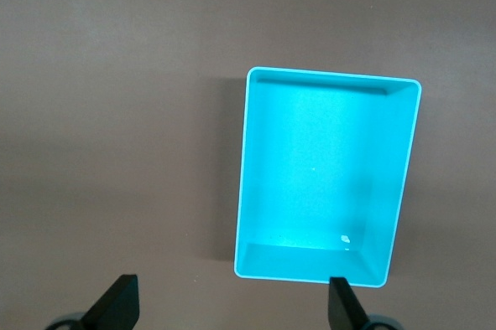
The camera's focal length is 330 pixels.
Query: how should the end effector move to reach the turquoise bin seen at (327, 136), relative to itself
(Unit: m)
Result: Looks like 0.135 meters right, 0.065 meters up and 0.406 meters forward.
